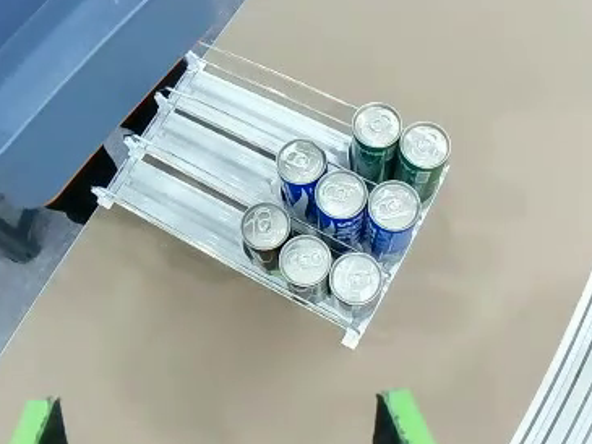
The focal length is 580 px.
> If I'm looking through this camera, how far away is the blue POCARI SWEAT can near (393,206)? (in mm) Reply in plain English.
The depth is 546 mm.
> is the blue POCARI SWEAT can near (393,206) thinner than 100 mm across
Yes
